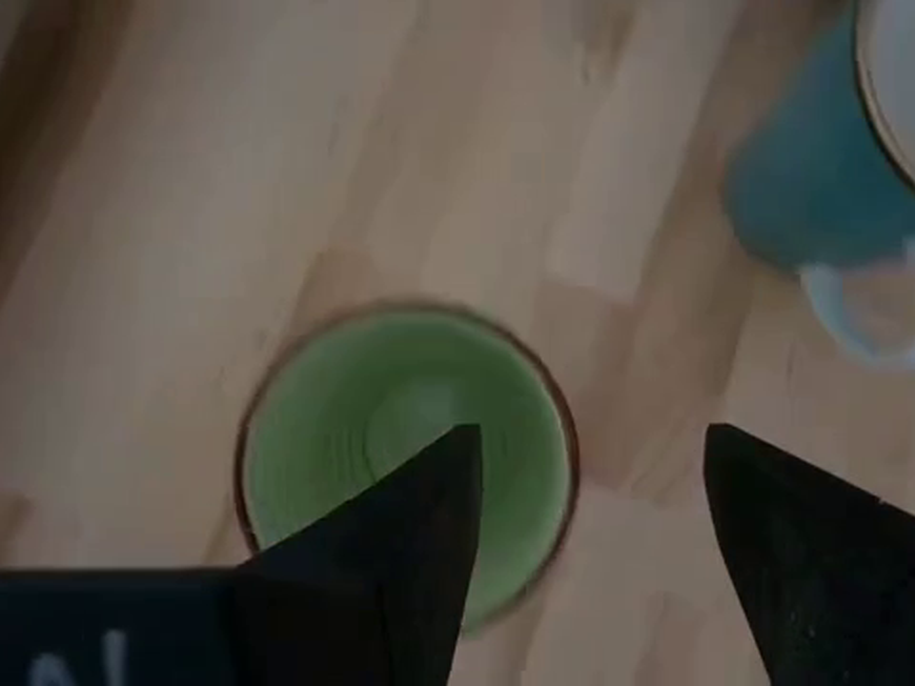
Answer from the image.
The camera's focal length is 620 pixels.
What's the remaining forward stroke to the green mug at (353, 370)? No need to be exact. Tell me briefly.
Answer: About 6cm along the axis.
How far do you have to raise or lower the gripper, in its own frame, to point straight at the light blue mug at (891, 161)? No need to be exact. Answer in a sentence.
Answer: It's 5cm up in the gripper's frame.
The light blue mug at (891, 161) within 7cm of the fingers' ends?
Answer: nope
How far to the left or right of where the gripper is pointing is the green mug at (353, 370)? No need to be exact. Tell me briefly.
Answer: Something like 6cm to the left.
